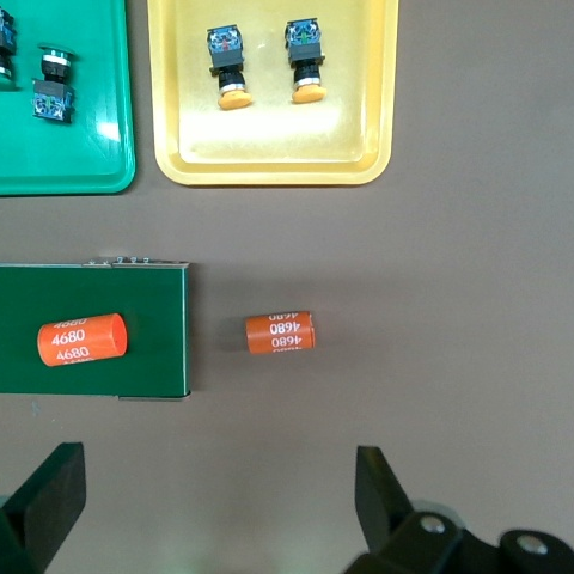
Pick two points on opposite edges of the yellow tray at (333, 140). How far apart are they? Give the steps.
True size ≈ 26.6 cm
Opposite edges: (153, 92), (392, 92)
Size in pixels = 392 - 153 = 239 px
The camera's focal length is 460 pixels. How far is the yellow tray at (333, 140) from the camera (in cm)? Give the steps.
Depth = focal length × true size / size in pixels = 460 × 26.6 / 239 = 51.2 cm
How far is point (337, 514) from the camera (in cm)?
64.0
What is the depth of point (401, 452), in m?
0.620
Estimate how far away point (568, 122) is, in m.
0.532
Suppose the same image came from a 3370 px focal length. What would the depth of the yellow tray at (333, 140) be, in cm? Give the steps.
Depth = focal length × true size / size in pixels = 3370 × 26.6 / 239 = 375.1 cm
